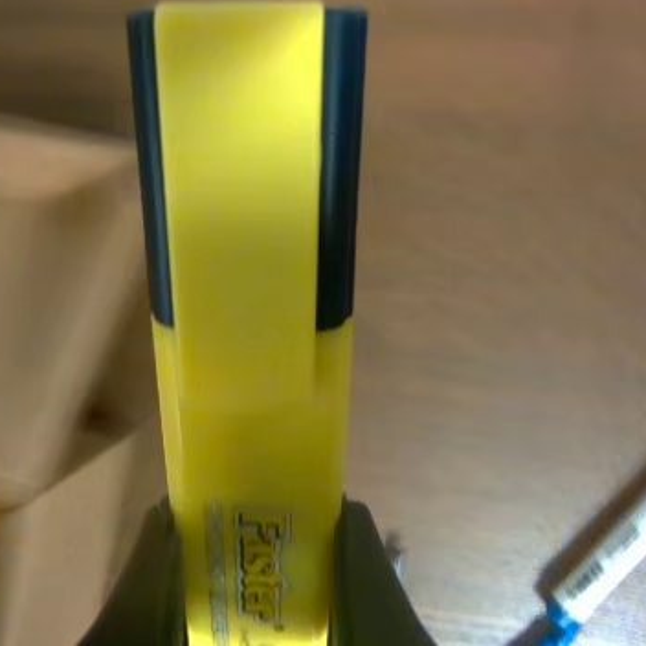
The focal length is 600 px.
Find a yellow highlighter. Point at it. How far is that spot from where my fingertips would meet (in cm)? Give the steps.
Where the fingertips would meet: at (261, 532), depth: about 9.5 cm
Yellow highlighter: at (250, 66), depth: about 5.8 cm
Ahead = object depth - fingertip depth = 5.8 - 9.5 = -3.7 cm
Right of the fingertips: about -0.1 cm
Down from the fingertips: about -5.9 cm
Total distance = sqrt(ahead^2 + right^2 + down^2) = sqrt((-3.7)^2 + (-0.1)^2 + (-5.9)^2) = 7.0 cm
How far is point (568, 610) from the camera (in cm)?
29.1
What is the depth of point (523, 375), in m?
0.289
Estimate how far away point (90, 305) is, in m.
0.259
